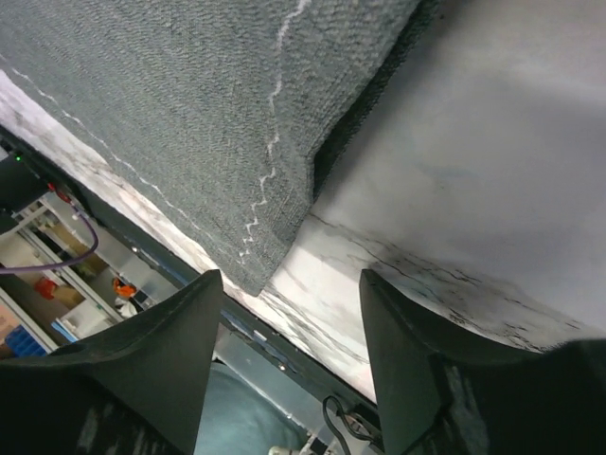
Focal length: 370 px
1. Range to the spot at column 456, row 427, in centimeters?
6 cm
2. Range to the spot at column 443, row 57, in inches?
3 in
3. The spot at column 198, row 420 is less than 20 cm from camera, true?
yes
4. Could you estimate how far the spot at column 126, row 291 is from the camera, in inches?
87 in
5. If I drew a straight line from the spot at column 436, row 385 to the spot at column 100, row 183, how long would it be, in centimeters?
37 cm
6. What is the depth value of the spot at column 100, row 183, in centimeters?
35 cm
